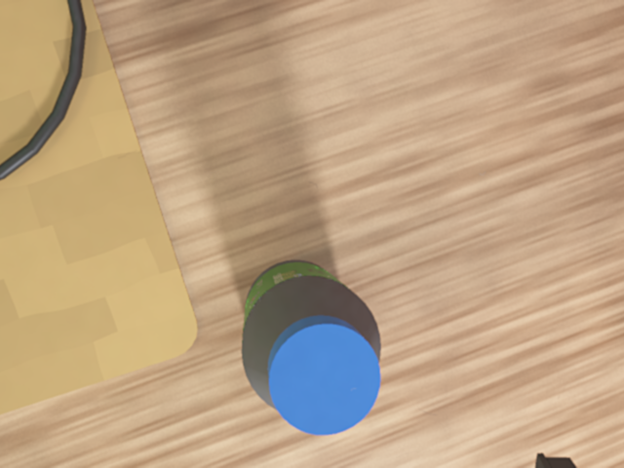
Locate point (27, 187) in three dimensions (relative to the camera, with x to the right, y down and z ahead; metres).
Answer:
(-0.122, -0.020, 0.252)

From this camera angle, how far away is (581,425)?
28.4 cm

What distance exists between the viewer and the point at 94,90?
0.831 feet

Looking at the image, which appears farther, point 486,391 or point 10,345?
point 486,391

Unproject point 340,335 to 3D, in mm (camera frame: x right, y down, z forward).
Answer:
(8, 27, 154)

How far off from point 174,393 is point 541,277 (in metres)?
0.182

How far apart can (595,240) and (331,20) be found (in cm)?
16.6

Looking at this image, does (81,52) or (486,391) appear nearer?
(81,52)

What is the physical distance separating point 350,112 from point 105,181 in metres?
0.114

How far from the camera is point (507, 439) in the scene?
280 mm

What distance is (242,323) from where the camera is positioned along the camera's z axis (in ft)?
0.871

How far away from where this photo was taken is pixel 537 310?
27.9 cm

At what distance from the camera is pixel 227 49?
260 millimetres

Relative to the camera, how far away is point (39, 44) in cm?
25.1

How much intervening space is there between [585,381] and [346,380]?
184mm

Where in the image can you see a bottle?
(311, 348)

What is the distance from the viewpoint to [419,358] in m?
0.274
